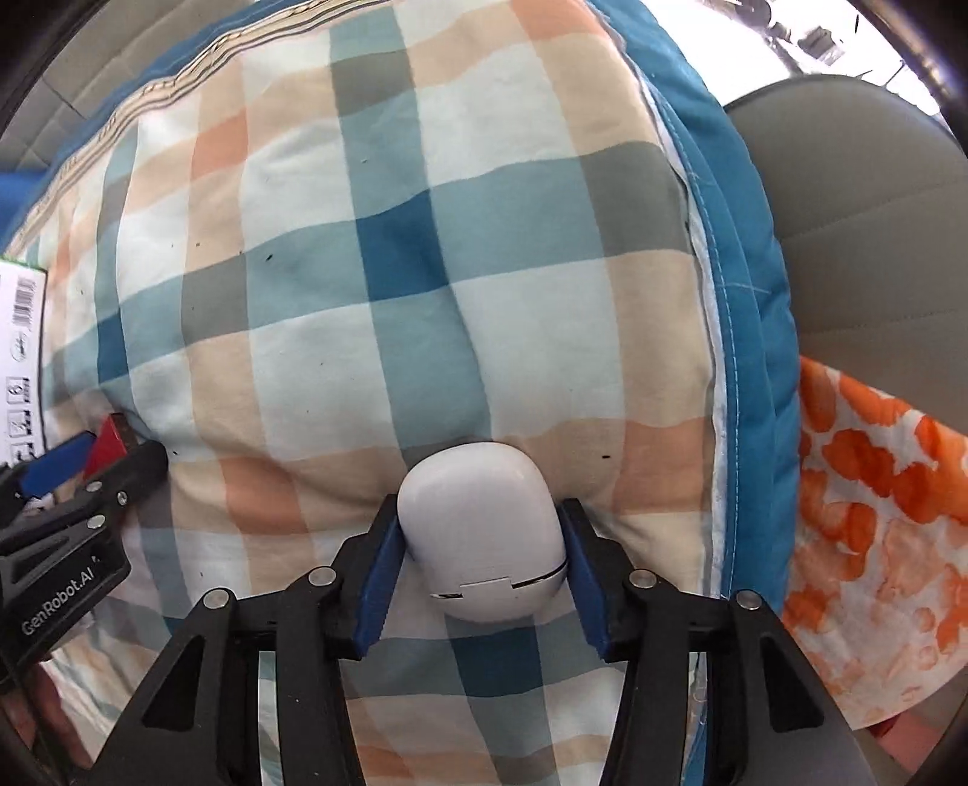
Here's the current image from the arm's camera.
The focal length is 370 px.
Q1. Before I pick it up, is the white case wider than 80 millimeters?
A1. nope

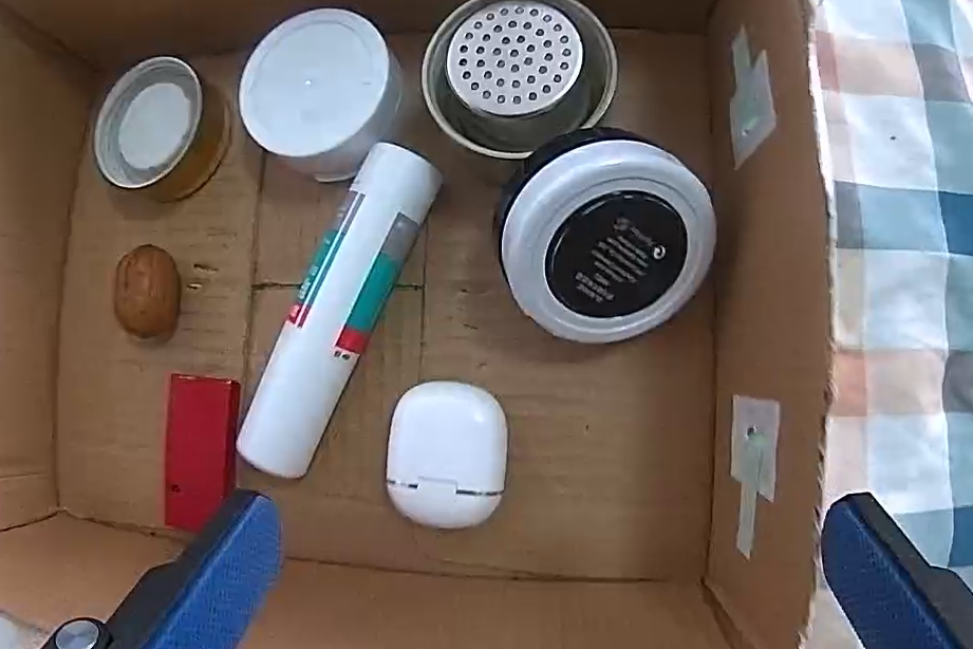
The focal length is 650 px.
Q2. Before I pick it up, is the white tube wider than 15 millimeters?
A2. yep

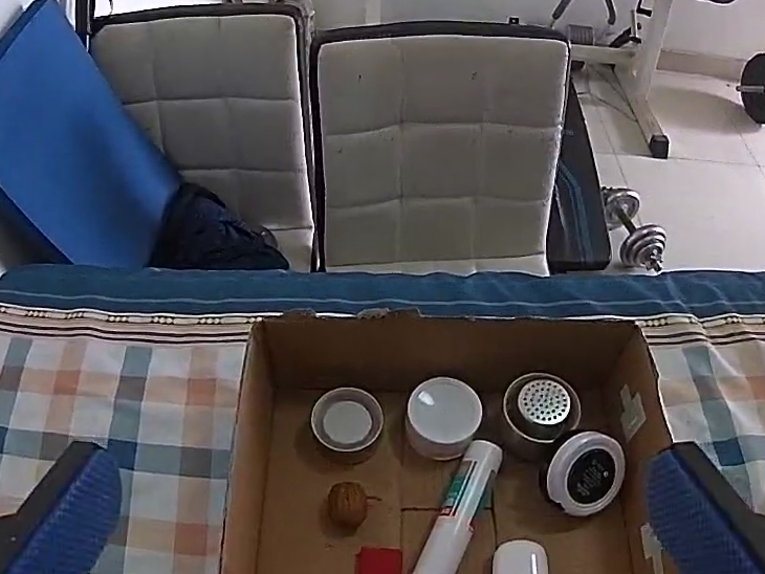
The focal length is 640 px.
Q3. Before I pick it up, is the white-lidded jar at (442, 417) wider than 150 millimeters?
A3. nope

